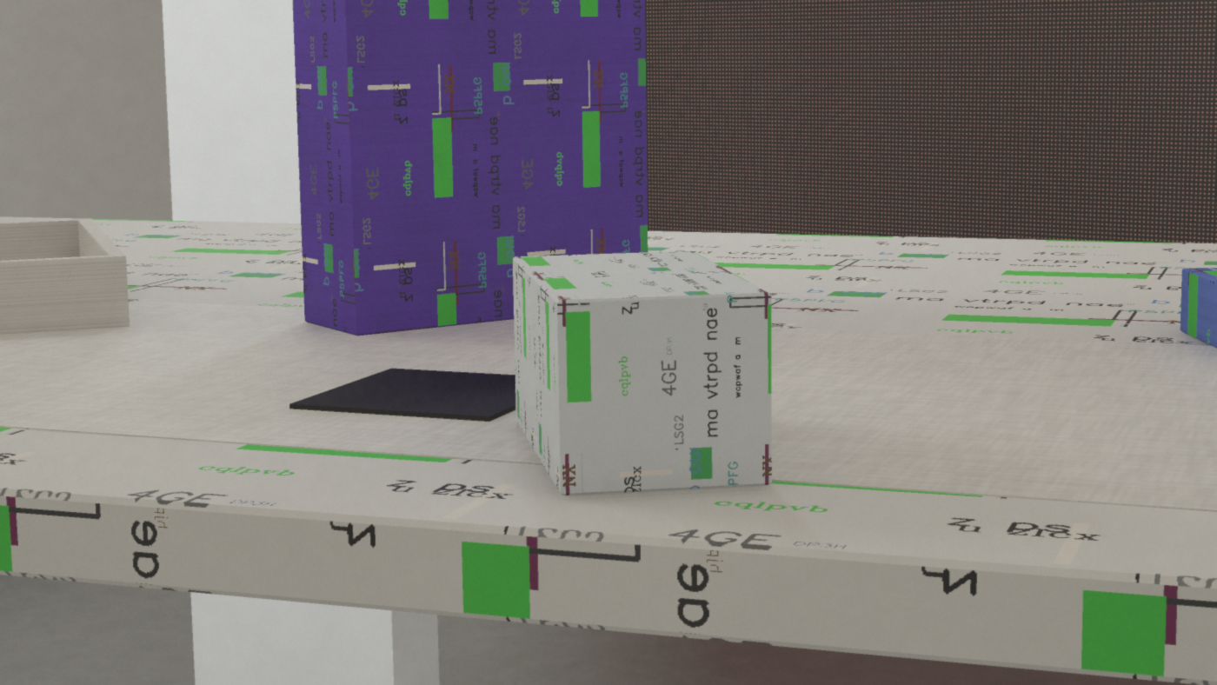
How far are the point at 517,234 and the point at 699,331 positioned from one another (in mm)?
389

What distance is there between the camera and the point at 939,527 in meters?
0.605

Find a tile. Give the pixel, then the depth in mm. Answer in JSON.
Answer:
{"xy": [421, 395], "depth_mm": 814}

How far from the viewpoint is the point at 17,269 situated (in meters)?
1.006

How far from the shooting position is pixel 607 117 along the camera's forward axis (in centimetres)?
104.7

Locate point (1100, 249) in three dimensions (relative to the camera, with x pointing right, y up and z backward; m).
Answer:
(0.313, 0.059, -1.302)

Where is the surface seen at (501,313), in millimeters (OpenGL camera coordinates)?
(-54, 15, -1027)

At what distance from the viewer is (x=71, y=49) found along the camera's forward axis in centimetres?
382.7

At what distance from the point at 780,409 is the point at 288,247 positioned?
0.665 meters

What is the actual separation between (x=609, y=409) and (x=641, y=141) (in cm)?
43.2

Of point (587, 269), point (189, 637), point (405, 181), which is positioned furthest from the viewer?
point (189, 637)

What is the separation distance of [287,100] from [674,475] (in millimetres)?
1905

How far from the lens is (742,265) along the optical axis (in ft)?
4.082

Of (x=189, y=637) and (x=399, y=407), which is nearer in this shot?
(x=399, y=407)

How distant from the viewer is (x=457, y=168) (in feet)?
3.291

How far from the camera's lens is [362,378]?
85.6 centimetres

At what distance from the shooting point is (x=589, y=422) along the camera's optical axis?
2.121 ft

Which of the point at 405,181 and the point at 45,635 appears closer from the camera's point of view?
the point at 405,181
